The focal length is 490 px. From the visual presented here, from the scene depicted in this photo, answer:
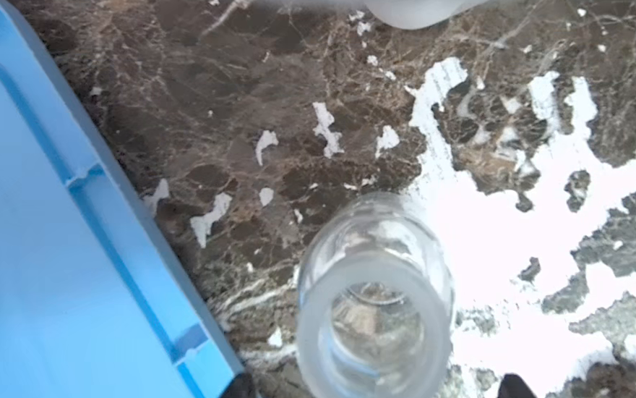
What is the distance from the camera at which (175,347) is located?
0.205m

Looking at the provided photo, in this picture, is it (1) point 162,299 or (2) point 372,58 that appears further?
(1) point 162,299

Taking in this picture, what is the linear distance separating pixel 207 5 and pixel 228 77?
0.091 feet

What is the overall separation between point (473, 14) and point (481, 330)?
4.42 inches

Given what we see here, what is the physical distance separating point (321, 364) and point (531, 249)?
0.338 ft

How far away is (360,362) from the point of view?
0.120 metres

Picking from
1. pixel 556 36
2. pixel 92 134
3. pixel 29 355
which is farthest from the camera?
pixel 29 355

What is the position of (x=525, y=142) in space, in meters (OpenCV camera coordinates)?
(0.079, -0.020, 0.175)

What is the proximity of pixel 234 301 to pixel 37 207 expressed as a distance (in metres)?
0.083

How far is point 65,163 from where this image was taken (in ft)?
0.667

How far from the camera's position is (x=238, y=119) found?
0.631 ft

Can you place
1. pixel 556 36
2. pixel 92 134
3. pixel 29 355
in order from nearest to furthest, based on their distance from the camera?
pixel 556 36 < pixel 92 134 < pixel 29 355

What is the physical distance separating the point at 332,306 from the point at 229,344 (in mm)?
99

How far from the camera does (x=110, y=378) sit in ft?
0.683

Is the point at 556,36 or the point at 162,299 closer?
the point at 556,36

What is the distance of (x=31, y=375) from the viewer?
0.214m

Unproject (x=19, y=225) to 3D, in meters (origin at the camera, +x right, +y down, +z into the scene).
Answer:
(-0.114, 0.007, 0.207)

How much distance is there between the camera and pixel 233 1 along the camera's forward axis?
0.187 metres

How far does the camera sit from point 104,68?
199mm

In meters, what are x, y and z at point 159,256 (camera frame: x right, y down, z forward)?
(-0.055, 0.017, 0.185)

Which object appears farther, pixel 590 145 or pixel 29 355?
pixel 29 355

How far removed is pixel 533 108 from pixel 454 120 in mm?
30

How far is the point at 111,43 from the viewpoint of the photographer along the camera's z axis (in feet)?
0.647
